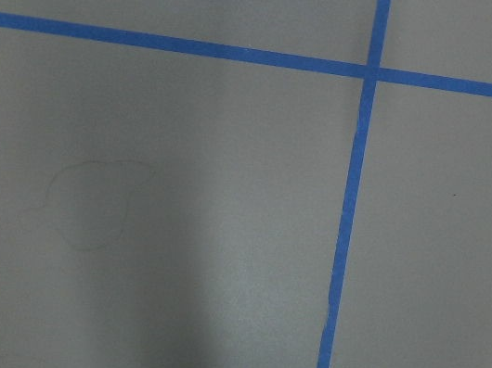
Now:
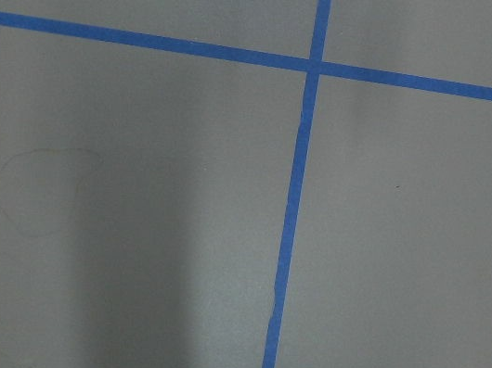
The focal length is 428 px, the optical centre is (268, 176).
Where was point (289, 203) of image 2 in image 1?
[344, 213]
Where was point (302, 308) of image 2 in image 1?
[355, 317]
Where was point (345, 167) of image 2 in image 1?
[402, 175]
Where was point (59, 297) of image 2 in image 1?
[112, 309]
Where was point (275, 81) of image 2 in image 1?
[331, 88]
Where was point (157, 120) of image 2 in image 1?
[210, 130]
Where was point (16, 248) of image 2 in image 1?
[67, 261]
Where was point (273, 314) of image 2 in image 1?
[327, 324]
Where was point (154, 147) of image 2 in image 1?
[207, 158]
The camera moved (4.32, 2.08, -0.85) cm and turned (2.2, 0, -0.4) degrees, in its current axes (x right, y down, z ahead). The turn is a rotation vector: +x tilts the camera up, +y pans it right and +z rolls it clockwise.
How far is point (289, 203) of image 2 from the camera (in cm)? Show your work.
In image 1: (344, 213)
Lens distortion: small
Without the rotation = (344, 213) rotated by (-2.2, 0, 0.4) degrees = (344, 230)
Parallax in x = 344 - 289 = 55 px
Pixels from centre = 344 - 268 = 76 px
Depth = (focal length * move right - pixels from centre * move ahead) / parallax = (428 * 4.32 - 76 * (-0.85)) / 55 = (1848.96 - (-64.6)) / 55 = 1913.56 / 55 = 34.8 cm
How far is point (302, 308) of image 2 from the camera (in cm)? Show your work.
In image 1: (355, 317)
Lens distortion: small
Without the rotation = (355, 317) rotated by (-2.2, 0, 0.4) degrees = (355, 336)
Parallax in x = 355 - 302 = 53 px
Pixels from centre = 355 - 268 = 87 px
Depth = (focal length * move right - pixels from centre * move ahead) / parallax = (428 * 4.32 - 87 * (-0.85)) / 53 = (1848.96 - (-73.95)) / 53 = 1922.91 / 53 = 36.3 cm
